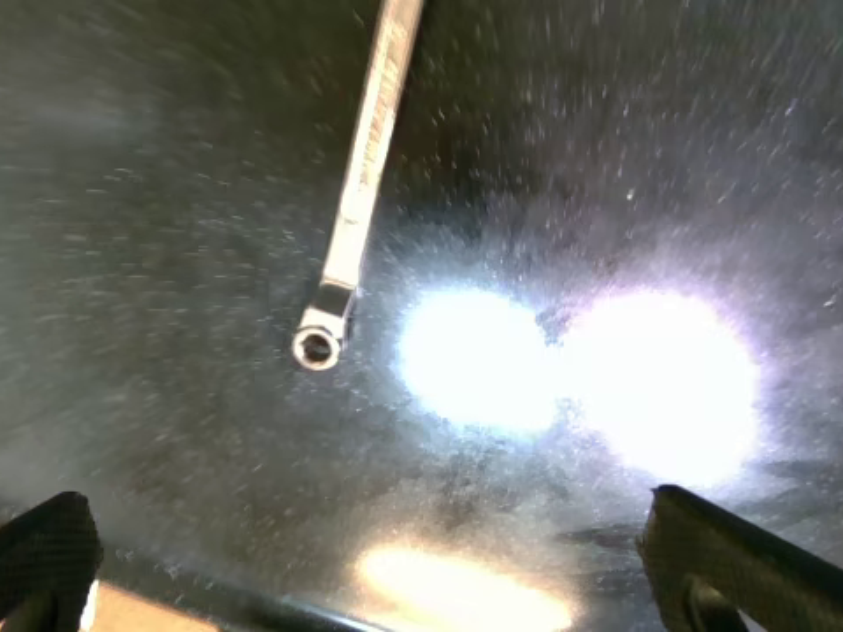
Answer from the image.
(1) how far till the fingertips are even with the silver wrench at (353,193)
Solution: 14.1 centimetres
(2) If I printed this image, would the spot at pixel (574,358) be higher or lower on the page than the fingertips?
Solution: higher
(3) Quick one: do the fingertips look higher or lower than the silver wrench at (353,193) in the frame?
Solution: lower
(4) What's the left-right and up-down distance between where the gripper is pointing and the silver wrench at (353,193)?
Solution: left: 1.0 centimetres, up: 2.1 centimetres
